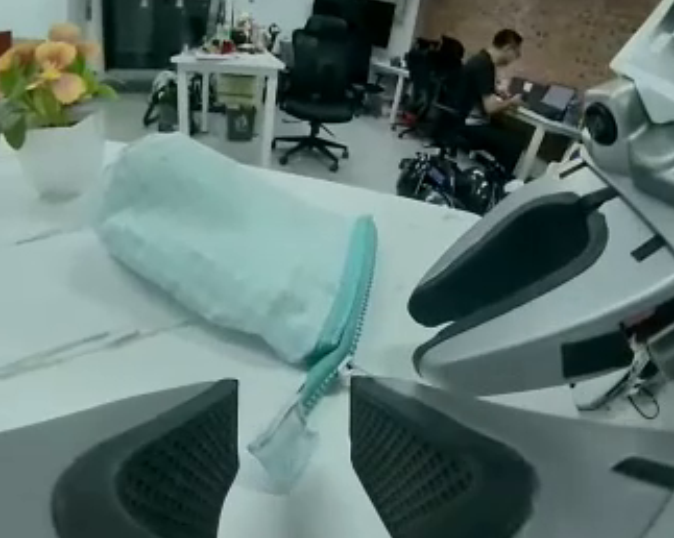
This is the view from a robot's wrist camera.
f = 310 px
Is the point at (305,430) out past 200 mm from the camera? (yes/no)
no

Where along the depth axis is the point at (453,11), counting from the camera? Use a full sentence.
The distance between the lens and the point at (453,11) is 3211 mm.

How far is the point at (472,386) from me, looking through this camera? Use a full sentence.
The distance between the camera and the point at (472,386) comes out to 110 mm.

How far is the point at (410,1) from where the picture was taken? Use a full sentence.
The picture puts the point at (410,1) at a depth of 3599 mm.

